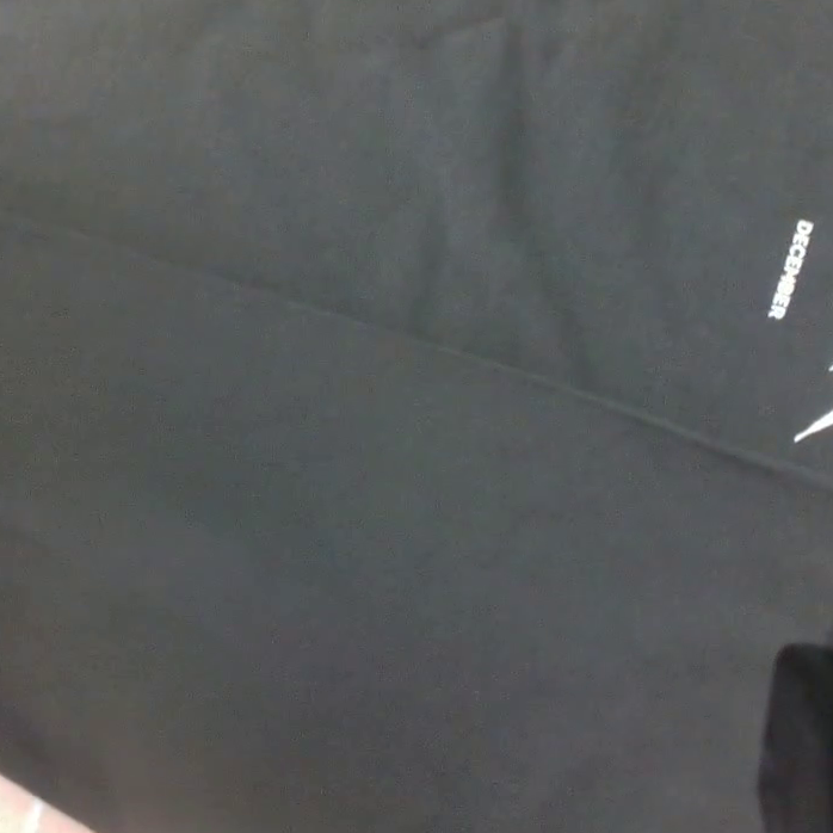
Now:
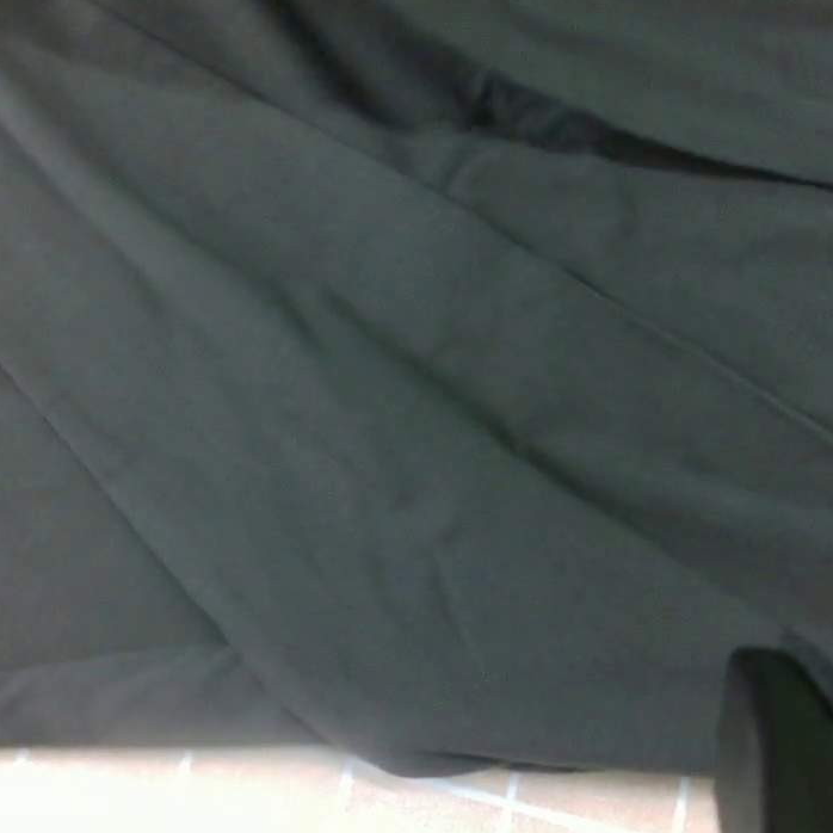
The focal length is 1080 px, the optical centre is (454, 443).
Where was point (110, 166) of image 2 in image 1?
out of view
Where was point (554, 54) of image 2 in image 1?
out of view
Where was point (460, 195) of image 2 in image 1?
out of view
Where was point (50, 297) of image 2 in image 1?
out of view
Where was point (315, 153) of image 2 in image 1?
out of view
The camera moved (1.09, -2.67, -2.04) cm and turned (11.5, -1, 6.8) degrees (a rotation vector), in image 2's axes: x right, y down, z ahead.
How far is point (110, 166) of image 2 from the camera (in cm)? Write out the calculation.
Same point in image 1: out of view, so can't triangulate
Estimated depth ≈ 36.9 cm
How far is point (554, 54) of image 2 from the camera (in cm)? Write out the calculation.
Same point in image 1: out of view, so can't triangulate
Estimated depth ≈ 36.9 cm
